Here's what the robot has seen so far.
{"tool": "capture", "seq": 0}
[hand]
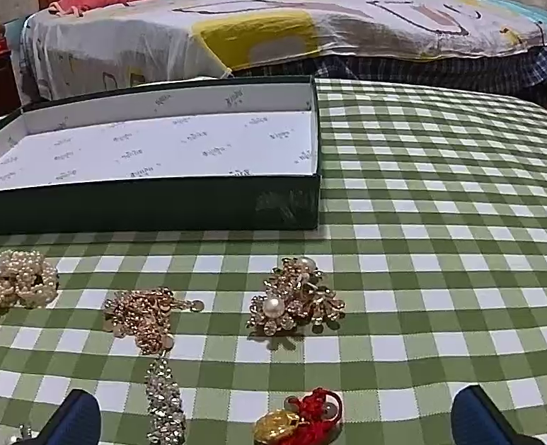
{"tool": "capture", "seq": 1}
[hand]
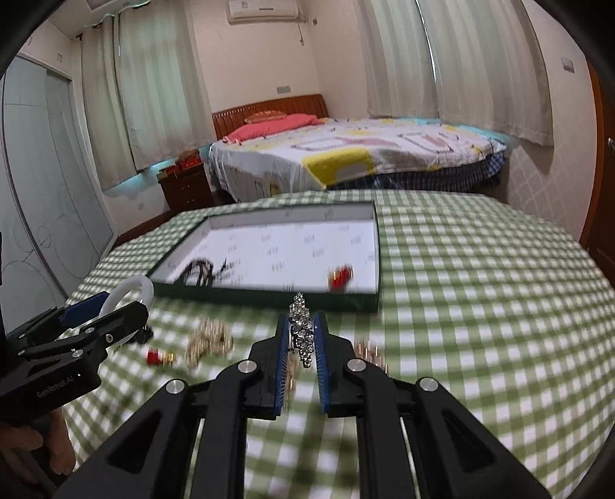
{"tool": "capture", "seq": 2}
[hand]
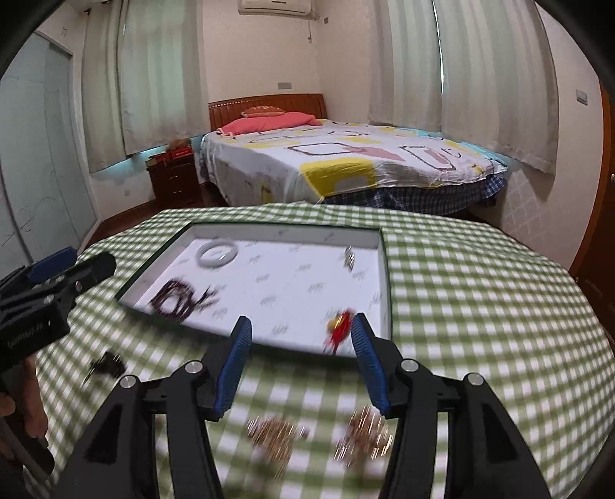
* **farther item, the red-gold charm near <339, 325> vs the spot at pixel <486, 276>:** The spot at pixel <486, 276>
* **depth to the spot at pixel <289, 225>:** 35.7 centimeters
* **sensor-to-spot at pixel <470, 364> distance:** 17.5 centimeters
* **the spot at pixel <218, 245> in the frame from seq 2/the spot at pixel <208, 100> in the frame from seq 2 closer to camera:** The spot at pixel <218, 245> in the frame from seq 2
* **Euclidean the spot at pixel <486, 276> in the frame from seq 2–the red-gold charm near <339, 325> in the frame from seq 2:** 25.1 centimeters
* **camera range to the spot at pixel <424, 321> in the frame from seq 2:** 22.9 centimeters
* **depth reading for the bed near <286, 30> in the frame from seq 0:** 65.4 centimeters
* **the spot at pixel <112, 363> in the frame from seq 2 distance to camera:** 18.1 centimeters
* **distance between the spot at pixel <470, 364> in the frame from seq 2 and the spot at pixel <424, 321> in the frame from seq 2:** 7.4 centimeters
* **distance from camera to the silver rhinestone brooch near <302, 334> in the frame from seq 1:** 12.2 centimeters
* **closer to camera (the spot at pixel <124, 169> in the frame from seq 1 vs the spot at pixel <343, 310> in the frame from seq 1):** The spot at pixel <343, 310> in the frame from seq 1
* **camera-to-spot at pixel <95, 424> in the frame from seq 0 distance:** 10.0 centimeters
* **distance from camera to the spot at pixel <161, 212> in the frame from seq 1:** 223.6 centimeters
